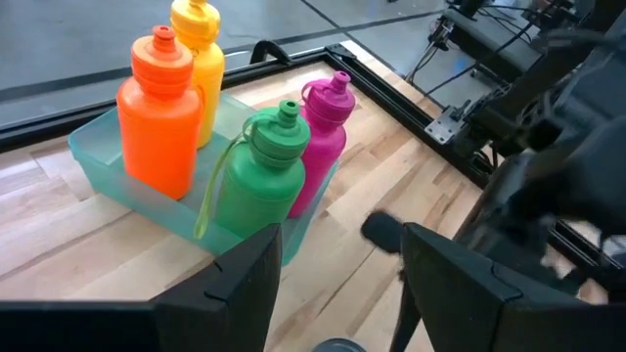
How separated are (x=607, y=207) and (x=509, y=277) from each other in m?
0.160

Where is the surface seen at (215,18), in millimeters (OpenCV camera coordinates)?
(-102, -165, 322)

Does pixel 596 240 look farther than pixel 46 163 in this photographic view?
Yes

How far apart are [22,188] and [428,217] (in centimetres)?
53.9

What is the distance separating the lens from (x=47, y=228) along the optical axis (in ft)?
1.023

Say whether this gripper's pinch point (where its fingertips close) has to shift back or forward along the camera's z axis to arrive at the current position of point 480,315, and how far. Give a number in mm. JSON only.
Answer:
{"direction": "back", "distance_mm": 44}

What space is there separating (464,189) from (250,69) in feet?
1.550

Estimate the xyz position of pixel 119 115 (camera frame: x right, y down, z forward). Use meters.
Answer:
(-0.182, -0.059, 0.292)

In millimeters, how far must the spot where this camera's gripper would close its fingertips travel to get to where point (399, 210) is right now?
427

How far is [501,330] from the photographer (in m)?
0.060

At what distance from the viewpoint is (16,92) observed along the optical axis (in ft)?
4.321

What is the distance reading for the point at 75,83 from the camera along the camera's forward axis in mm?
1457

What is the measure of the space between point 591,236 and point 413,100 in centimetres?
47.9

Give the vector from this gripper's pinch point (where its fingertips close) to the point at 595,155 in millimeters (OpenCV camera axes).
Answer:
(148, -32, 67)

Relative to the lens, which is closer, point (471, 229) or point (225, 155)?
point (471, 229)

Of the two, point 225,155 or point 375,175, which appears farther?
point 375,175

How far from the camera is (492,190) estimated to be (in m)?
0.262

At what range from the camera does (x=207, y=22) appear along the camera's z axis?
315 millimetres

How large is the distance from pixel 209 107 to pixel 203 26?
3.90 inches

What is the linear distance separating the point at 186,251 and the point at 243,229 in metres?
0.086

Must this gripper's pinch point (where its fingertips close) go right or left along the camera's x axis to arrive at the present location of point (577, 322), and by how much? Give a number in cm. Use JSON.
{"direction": "right", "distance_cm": 2.7}

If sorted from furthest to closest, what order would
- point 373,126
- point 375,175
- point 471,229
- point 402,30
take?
point 402,30 > point 373,126 > point 375,175 > point 471,229

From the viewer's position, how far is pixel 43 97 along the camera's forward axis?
1.347m

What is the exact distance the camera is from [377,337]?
362 millimetres

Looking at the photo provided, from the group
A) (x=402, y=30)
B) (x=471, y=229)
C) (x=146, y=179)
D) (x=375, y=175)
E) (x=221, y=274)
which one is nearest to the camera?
(x=221, y=274)

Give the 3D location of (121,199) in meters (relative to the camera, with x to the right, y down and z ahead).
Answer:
(-0.215, 0.023, 0.348)

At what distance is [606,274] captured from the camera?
0.584 meters
